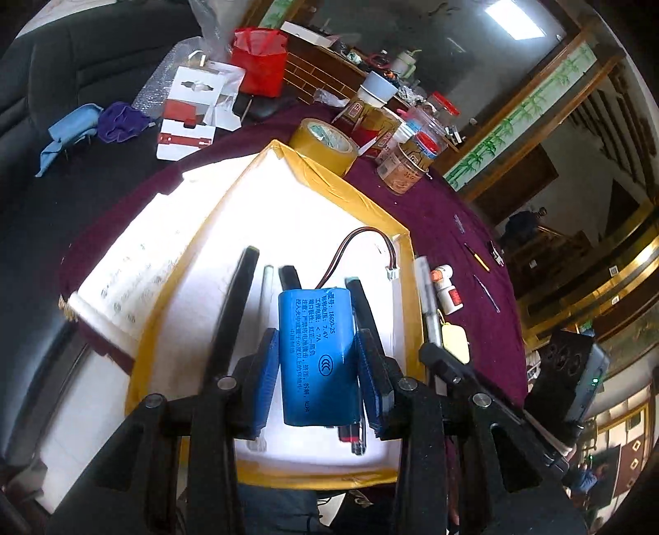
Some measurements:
I'd like the distance from the camera to the white tray at (406,263). Measure in metres. Tell me briefly.
The white tray at (406,263) sits about 0.323m away.
closer to camera: the blue battery at (317,353) or pixel (293,224)? Tell me briefly.
The blue battery at (317,353) is closest.
How far is pixel (484,187) from me, looking through this camera? Measure in metres. Tell me briefly.
It's about 1.246m away.
Compute the depth of pixel (322,351) in camera coordinates. Measure in metres. Tell me briefly.
0.110m or so.
Could you estimate how far pixel (501,189) is from the camera? Measure in metres. Tell me briefly.
Approximately 3.842m.
What's the depth to pixel (496,217)? Measure in metres. Tell me briefly.
Looks like 4.171m.
